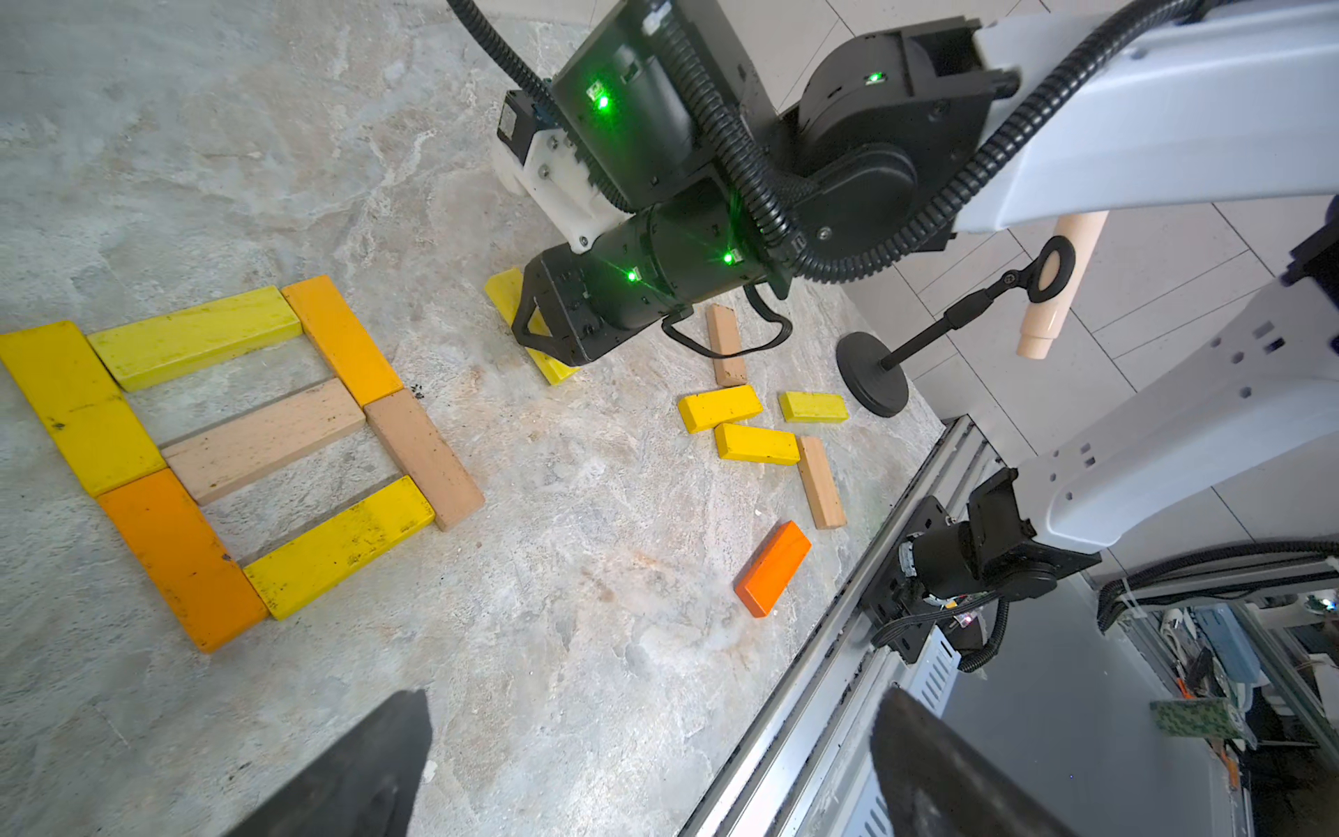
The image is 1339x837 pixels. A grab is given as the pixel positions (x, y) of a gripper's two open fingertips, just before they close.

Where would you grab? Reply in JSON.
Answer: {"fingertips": [[753, 541], [790, 591]]}

